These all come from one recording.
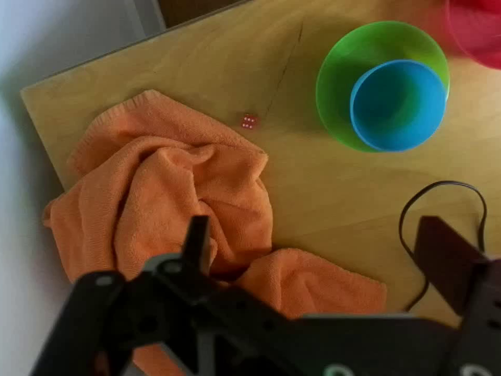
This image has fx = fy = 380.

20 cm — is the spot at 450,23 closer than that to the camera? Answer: No.
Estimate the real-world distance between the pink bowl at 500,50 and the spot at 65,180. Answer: 49.4 cm.
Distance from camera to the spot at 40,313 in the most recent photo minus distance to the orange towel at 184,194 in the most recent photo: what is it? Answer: 6.7 cm.
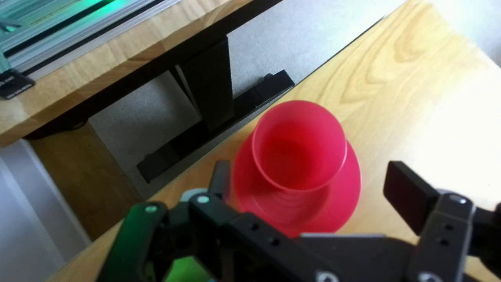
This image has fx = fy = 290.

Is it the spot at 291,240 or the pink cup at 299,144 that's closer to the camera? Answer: The spot at 291,240.
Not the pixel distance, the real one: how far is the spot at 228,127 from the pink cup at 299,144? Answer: 73.5 cm.
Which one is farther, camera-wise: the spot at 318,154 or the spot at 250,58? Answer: The spot at 250,58.
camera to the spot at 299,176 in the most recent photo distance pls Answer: 30.3 cm.
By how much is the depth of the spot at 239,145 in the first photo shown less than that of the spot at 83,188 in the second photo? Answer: 63.7 cm.
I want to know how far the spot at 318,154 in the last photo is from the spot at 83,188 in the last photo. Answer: 105.2 cm.
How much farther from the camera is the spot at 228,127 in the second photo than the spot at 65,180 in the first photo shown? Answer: 54.2 cm.
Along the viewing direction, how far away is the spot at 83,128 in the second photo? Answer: 111.1 cm.
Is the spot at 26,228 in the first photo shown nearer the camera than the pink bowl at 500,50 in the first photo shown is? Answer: No.
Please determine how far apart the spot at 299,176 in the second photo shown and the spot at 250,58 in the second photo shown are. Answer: 97.0 cm.
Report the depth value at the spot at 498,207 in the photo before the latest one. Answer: 42.5 cm.
